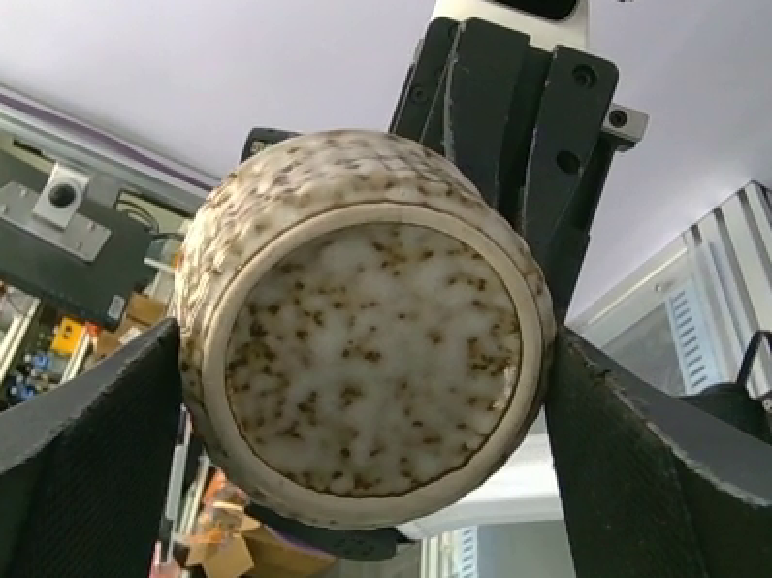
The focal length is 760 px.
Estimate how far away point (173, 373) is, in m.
0.136
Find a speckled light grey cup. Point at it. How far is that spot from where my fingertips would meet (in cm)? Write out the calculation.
Where the fingertips would meet: pixel (364, 339), depth: about 14.9 cm
Speckled light grey cup: pixel (361, 311), depth: about 12.5 cm
Ahead = object depth - fingertip depth = 12.5 - 14.9 = -2.4 cm
Right of the fingertips: about 0.0 cm
Down from the fingertips: about -0.8 cm
Total distance = sqrt(ahead^2 + right^2 + down^2) = sqrt((-2.4)^2 + 0.0^2 + (-0.8)^2) = 2.5 cm
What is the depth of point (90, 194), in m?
0.775
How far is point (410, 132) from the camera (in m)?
0.236
